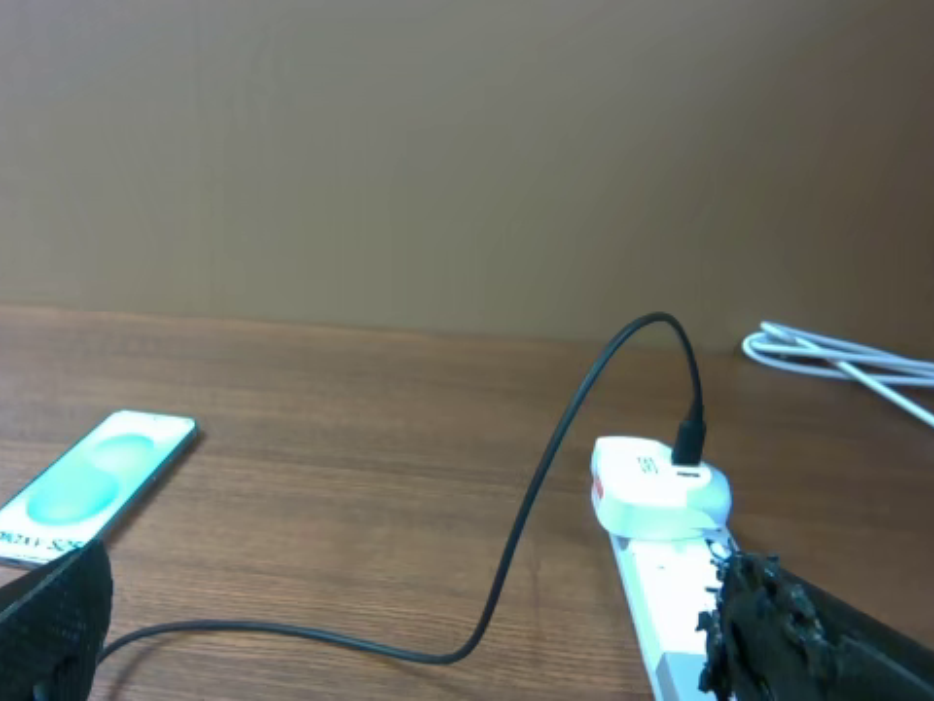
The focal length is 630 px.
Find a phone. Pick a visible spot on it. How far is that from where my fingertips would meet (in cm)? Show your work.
Where the fingertips would meet: at (415, 580), depth ≈ 9.5 cm
Phone: at (65, 507), depth ≈ 36.4 cm
Forward = object depth - fingertip depth = 36.4 - 9.5 = 26.9 cm
Right of the fingertips ≈ -20.4 cm
Down from the fingertips ≈ 5.7 cm
Distance = sqrt(forward^2 + right^2 + down^2) = sqrt(26.9^2 + (-20.4)^2 + 5.7^2) = 34.2 cm
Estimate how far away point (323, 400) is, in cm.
50.3
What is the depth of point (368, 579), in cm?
33.6
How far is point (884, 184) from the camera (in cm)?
54.8
